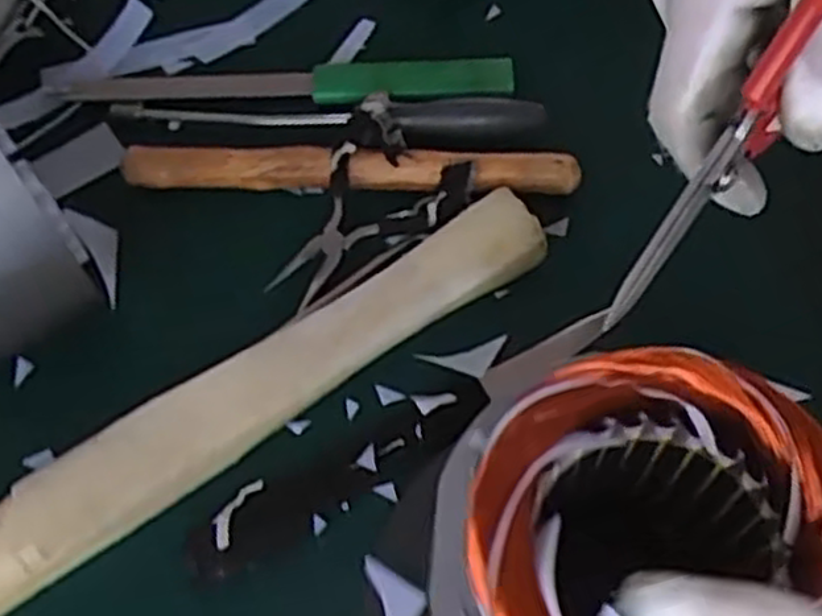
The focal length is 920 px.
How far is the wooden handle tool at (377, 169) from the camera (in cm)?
50.5
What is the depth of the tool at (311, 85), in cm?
53.6
